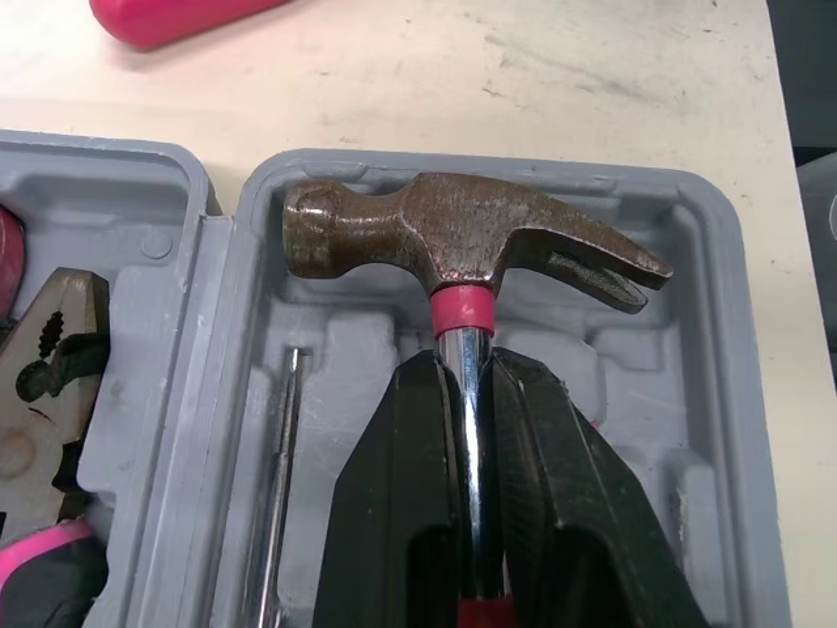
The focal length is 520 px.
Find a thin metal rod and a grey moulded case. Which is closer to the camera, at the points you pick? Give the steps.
Thin metal rod: pixel (463, 347), depth ≈ 9.3 cm
Grey moulded case: pixel (207, 317), depth ≈ 11.6 cm
Compare the depths: 9.3 < 11.6
Answer: thin metal rod
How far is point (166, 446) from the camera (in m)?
0.11
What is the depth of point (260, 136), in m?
0.15
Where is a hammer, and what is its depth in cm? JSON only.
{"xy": [454, 229], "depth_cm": 9.9}
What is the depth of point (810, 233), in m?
0.14
